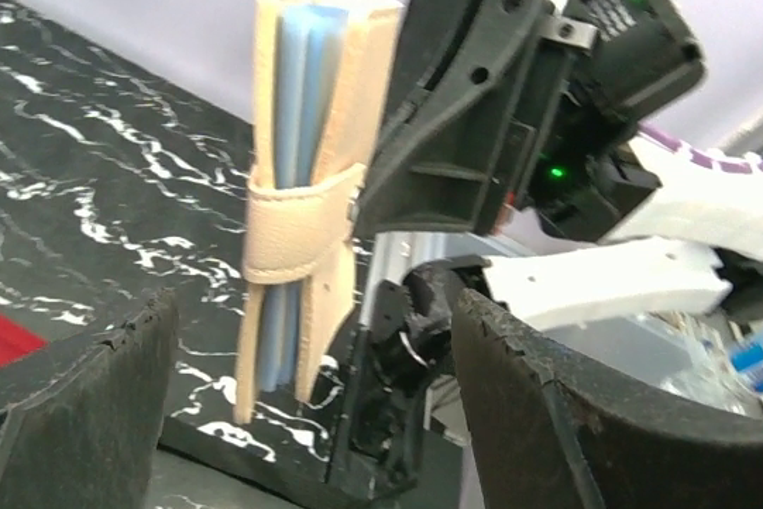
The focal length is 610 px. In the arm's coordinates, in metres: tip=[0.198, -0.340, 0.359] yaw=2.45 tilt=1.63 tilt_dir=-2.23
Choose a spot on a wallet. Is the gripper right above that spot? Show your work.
Wallet: pixel (308, 165)
Spot straight below the gripper: (306, 304)
Offset right in the image ≈ -0.014 m
Offset up in the image ≈ 0.013 m
Image right, in the arm's axes = (cos(yaw), sin(yaw)) = (cos(2.45), sin(2.45)) = (-0.770, 0.638)
Image up, in the arm's axes = (-sin(yaw), cos(yaw)) = (-0.638, -0.770)
Move = offset right × image right + offset up × image up = -0.014 × (-0.770, 0.638) + 0.013 × (-0.638, -0.770) = (0.002, -0.019) m
New position = tip + move = (0.198, -0.340) + (0.002, -0.019) = (0.200, -0.359) m
Distance to move = √(0.002² + (-0.019)²) = 0.019 m
Lined up (within 0.02 m)? 0.019 < 0.02, so yes
